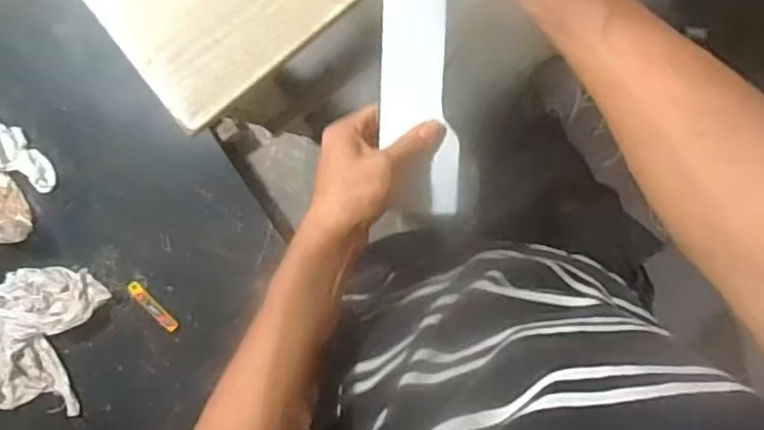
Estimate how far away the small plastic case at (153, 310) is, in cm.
143.0
